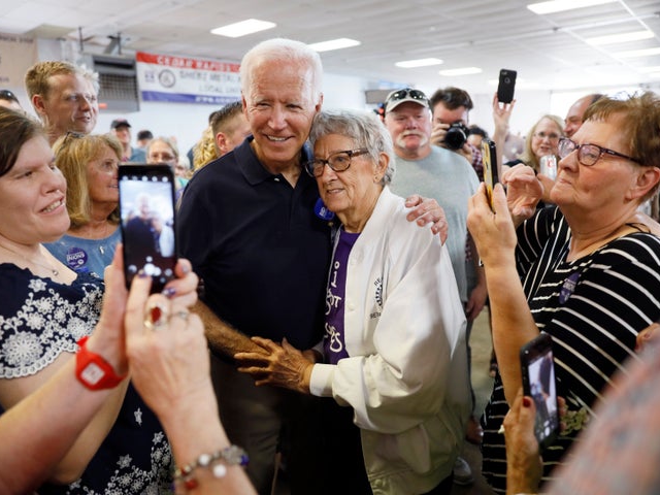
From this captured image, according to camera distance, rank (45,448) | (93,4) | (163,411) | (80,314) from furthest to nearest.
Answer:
1. (93,4)
2. (80,314)
3. (45,448)
4. (163,411)

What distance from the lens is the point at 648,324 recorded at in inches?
36.8

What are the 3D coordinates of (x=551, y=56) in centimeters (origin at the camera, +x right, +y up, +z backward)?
(518, 448, -1027)

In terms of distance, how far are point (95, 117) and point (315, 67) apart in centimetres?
175

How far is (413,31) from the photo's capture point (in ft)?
25.5

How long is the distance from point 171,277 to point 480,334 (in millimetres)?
3812

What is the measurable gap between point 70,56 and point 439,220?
27.2ft

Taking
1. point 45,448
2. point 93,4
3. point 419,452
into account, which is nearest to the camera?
point 45,448

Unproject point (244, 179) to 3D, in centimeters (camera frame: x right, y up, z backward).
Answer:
(-30, 24, -156)

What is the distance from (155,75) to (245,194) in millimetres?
8415

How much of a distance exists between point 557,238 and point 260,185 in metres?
0.98

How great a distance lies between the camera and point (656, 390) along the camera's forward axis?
268mm

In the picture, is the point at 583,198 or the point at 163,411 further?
the point at 583,198

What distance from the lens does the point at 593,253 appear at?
3.55 ft

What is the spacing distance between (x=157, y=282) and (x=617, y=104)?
45.9 inches

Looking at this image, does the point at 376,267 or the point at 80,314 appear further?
the point at 376,267

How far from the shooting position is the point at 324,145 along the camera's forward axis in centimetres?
146

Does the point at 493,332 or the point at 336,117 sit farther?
the point at 336,117

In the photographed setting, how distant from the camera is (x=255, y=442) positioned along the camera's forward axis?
5.36ft

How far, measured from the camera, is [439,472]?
1.39 metres

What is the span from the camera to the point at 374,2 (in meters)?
6.04

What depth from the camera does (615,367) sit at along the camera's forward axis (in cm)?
95

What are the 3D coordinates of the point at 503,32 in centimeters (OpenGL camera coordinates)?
(314, 388, -793)
